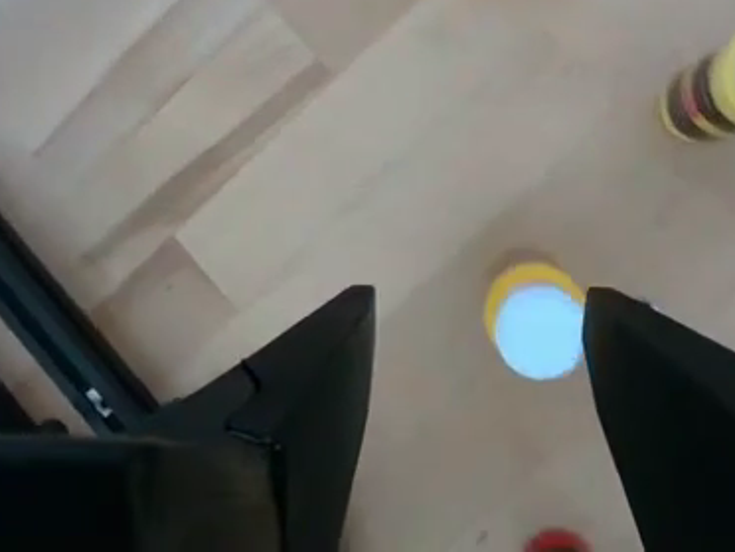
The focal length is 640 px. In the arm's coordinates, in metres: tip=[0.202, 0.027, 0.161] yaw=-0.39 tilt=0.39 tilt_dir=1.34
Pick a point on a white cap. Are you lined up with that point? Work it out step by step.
White cap: pixel (542, 313)
Spot straight below the gripper: (469, 260)
Gap right in the image ≈ 0.019 m
Gap up in the image ≈ -0.010 m
Image right, in the arm's axes = (cos(yaw), sin(yaw)) = (cos(-0.39), sin(-0.39)) = (0.925, -0.380)
Image up, in the arm's axes = (-sin(yaw), cos(yaw)) = (0.380, 0.925)
Move = gap right * image right + gap up * image up = 0.019 * (0.925, -0.380) + (-0.010) * (0.380, 0.925) = (0.014, -0.016) m
Target = tip + move = (0.202, 0.027) + (0.014, -0.016) = (0.216, 0.011) m
Distance to move = sqrt(0.014^2 + (-0.016)^2) = 0.021 m
Lined up (within 0.02 m)? 0.021 >= 0.02, so no
